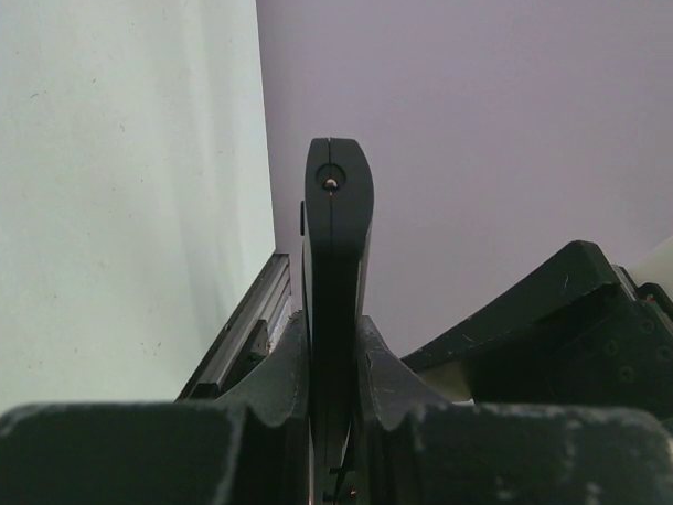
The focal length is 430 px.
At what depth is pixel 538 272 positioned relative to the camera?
0.567 ft

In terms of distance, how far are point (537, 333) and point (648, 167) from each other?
66.4 centimetres

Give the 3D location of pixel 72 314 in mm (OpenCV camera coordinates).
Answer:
(-141, 33, 229)

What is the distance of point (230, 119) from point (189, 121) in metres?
0.109

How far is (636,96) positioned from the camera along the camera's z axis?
63.7 cm

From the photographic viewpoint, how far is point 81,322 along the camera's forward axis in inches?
9.30

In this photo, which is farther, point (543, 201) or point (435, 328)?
point (435, 328)

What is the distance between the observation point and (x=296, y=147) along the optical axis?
71.4cm

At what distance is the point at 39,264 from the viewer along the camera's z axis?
20.6 centimetres

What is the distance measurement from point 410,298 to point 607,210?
359 millimetres

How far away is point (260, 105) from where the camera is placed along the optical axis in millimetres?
608

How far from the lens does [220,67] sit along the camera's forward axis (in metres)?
0.443

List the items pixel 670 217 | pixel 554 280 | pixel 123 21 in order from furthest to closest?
1. pixel 670 217
2. pixel 123 21
3. pixel 554 280

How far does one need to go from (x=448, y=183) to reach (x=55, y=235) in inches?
23.70

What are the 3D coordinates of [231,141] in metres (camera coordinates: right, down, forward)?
(-0.117, -0.123, 0.479)

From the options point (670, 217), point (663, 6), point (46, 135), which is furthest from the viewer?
point (670, 217)

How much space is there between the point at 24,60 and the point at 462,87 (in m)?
0.594

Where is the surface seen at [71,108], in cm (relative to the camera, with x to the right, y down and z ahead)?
(-14.0, -7.6, 22.8)

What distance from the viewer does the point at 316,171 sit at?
92 millimetres

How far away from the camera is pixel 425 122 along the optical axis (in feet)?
2.240

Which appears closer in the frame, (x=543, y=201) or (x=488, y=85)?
(x=488, y=85)

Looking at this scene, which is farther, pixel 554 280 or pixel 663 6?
pixel 663 6

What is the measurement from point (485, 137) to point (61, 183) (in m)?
0.613
